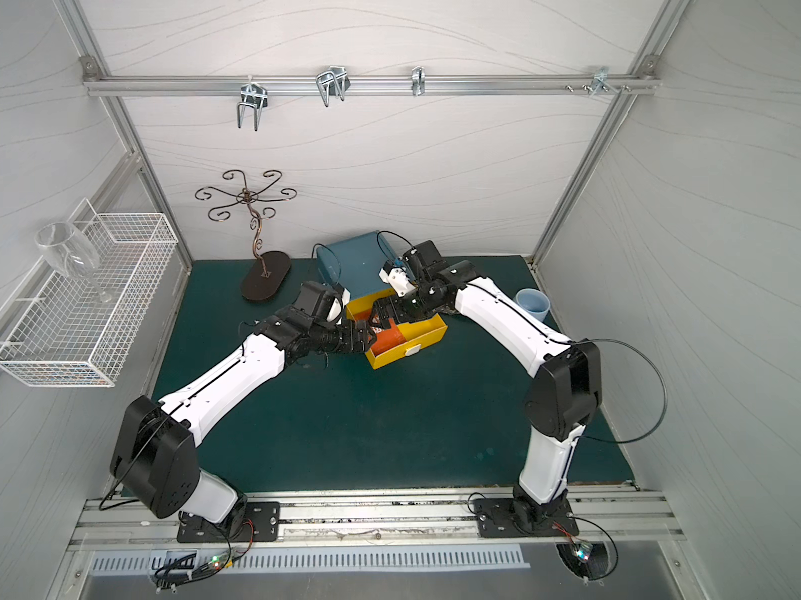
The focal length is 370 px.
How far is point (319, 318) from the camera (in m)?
0.65
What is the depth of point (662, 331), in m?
0.78
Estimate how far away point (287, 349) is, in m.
0.57
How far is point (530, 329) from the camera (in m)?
0.54
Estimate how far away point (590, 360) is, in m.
0.50
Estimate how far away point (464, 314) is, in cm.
63.3
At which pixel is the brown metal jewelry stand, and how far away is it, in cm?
(268, 271), 117.0 cm
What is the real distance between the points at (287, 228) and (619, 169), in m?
0.92
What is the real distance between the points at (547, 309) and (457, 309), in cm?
51.3
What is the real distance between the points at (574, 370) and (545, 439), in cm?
11.3
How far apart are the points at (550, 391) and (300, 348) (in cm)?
36.5
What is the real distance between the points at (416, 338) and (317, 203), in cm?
54.5
